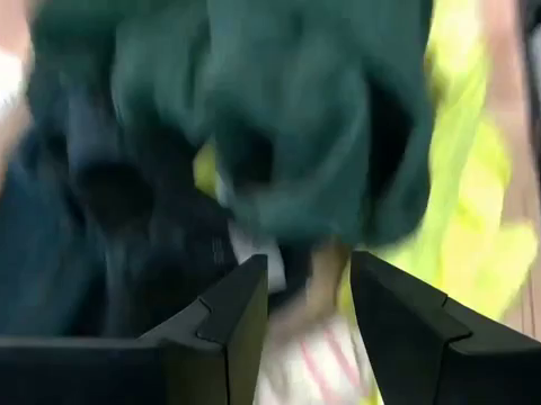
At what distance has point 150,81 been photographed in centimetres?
20.9

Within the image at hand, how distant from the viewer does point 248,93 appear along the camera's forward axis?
0.176m

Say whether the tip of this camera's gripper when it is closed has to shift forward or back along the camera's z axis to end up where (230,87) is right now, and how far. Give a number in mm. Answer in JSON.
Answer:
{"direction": "forward", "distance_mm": 67}

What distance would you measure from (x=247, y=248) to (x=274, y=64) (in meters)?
0.128

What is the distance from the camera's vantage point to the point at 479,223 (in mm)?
342

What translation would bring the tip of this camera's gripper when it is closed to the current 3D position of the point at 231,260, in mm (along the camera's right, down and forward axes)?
(-38, 21, 148)

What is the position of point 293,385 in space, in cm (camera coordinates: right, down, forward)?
(1.9, 14.7, 29.1)

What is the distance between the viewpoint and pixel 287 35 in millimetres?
174

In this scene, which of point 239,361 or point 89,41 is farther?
point 89,41

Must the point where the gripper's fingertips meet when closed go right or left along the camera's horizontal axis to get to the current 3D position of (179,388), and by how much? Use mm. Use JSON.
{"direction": "left", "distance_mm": 20}

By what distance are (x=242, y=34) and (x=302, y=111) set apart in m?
0.046

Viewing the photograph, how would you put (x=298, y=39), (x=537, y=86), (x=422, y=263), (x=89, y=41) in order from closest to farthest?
(x=298, y=39) → (x=89, y=41) → (x=422, y=263) → (x=537, y=86)

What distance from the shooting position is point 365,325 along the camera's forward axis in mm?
91

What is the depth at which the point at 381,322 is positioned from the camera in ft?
0.267

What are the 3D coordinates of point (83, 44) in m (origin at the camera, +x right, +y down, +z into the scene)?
(-0.121, -0.103, 0.236)

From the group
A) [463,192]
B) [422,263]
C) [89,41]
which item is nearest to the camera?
[89,41]

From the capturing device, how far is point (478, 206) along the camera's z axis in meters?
0.349

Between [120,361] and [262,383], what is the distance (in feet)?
0.930

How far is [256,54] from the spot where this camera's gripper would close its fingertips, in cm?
11.2

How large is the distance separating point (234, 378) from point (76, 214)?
23.0 cm

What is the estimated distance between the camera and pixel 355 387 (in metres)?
0.299

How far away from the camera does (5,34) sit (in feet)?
1.134

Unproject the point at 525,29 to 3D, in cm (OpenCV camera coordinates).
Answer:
(33.4, -22.6, 47.2)

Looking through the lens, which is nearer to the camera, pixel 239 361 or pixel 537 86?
pixel 239 361

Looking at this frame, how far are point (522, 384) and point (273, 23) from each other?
171 millimetres

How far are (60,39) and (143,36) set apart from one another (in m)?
0.067

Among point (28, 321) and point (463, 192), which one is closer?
point (28, 321)
